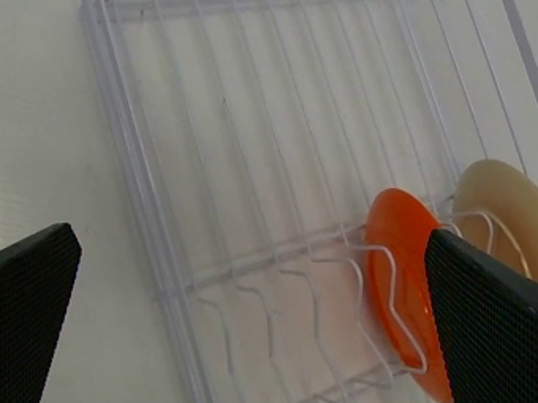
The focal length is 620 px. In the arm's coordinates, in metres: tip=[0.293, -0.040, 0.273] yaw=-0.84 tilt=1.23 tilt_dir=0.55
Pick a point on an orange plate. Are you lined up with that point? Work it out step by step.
Orange plate: at (397, 225)
Spot straight below the gripper: (69, 309)
Offset right in the image ≈ 0.176 m
Offset up in the image ≈ 0.054 m
Image right, in the arm's axes = (cos(yaw), sin(yaw)) = (cos(-0.84), sin(-0.84)) = (0.667, -0.745)
Image up, in the arm's axes = (-sin(yaw), cos(yaw)) = (0.745, 0.667)
Move = offset right × image right + offset up × image up = 0.176 × (0.667, -0.745) + 0.054 × (0.745, 0.667) = (0.158, -0.095) m
New position = tip + move = (0.293, -0.040) + (0.158, -0.095) = (0.451, -0.135) m
Distance to move = √(0.158² + (-0.095)²) = 0.184 m
Lined up (within 0.02 m)? 0.184 ≥ 0.02, so no
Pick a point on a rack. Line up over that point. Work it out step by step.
Rack: at (303, 57)
Spot straight below the gripper: (69, 309)
Offset right in the image ≈ 0.155 m
Offset up in the image ≈ 0.200 m
Image right, in the arm's axes = (cos(yaw), sin(yaw)) = (cos(-0.84), sin(-0.84)) = (0.667, -0.745)
Image up, in the arm's axes = (-sin(yaw), cos(yaw)) = (0.745, 0.667)
Move = offset right × image right + offset up × image up = 0.155 × (0.667, -0.745) + 0.200 × (0.745, 0.667) = (0.252, 0.018) m
New position = tip + move = (0.293, -0.040) + (0.252, 0.018) = (0.545, -0.022) m
Distance to move = √(0.252² + 0.018²) = 0.253 m
Lined up already (within 0.02 m)? 0.253 ≥ 0.02, so no
